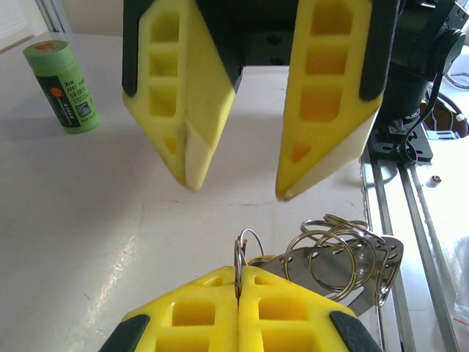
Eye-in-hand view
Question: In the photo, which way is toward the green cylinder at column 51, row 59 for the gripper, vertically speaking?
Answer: Up.

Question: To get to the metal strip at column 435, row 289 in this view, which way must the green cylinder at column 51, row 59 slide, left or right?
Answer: Right.

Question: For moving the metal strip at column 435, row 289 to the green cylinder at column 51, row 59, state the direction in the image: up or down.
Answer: Up.

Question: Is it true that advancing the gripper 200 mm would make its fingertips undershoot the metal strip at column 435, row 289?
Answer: No.

